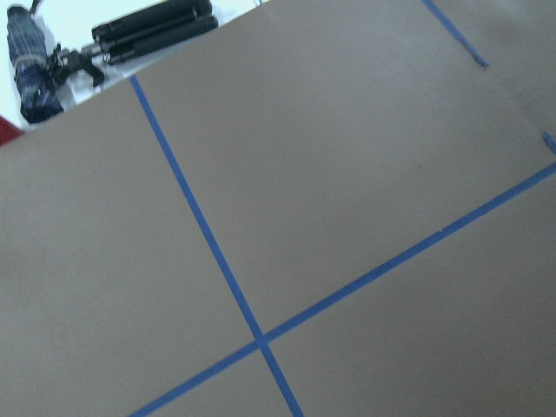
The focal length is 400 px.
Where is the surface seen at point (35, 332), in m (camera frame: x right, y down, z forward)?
(-0.288, 0.144, 0.477)

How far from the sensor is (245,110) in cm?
53.2

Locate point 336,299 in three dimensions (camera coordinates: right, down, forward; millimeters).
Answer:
(64, 98, 448)

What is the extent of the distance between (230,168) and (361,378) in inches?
11.27

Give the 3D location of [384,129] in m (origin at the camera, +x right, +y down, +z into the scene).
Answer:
(0.131, -0.101, 0.501)

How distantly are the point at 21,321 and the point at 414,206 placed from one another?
487 millimetres

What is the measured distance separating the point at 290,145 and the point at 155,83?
214 millimetres

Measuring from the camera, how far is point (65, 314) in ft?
1.57

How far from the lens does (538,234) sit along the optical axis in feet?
1.45

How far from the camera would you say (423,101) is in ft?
1.66

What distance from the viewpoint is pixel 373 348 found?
42.9cm

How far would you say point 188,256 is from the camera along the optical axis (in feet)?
1.58

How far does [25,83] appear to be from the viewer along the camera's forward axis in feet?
2.12

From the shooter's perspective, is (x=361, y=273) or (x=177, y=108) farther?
(x=177, y=108)

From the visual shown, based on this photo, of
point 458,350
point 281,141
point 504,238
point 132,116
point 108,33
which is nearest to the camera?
point 458,350

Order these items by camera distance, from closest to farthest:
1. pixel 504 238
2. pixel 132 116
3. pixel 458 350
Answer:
pixel 458 350
pixel 504 238
pixel 132 116

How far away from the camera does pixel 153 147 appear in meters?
0.53

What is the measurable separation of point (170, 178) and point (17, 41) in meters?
0.42

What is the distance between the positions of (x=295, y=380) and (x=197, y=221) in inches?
8.48

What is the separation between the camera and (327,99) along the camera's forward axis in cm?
52.2

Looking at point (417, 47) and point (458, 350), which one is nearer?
point (458, 350)

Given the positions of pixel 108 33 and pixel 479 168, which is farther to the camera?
pixel 108 33

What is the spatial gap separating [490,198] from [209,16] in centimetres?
50.9
